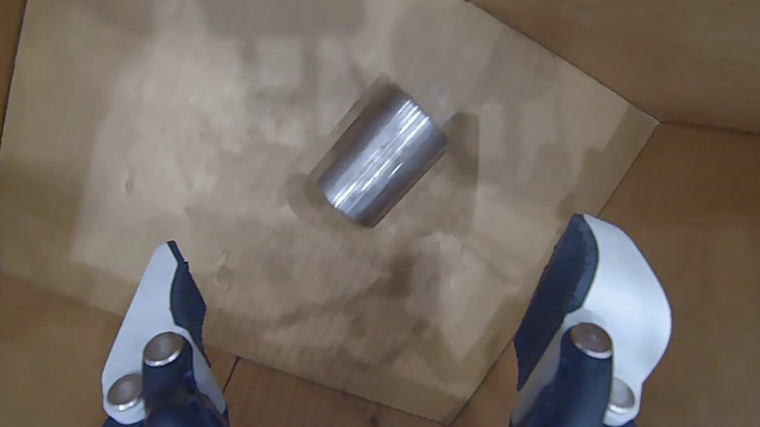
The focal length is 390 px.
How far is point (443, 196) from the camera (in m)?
0.209
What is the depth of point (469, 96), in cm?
19.3
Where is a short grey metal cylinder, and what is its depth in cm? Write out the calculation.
Pixel: (381, 160)
Endpoints: (327, 205), (420, 107)
Span in pixels = sqrt((420 - 327)^2 + (205 - 107)^2) = 135 px
Real span ≈ 6.0 cm
Depth = focal length * real span / span in pixels = 390 * 6.0 / 135 = 17.3 cm
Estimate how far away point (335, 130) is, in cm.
19.4
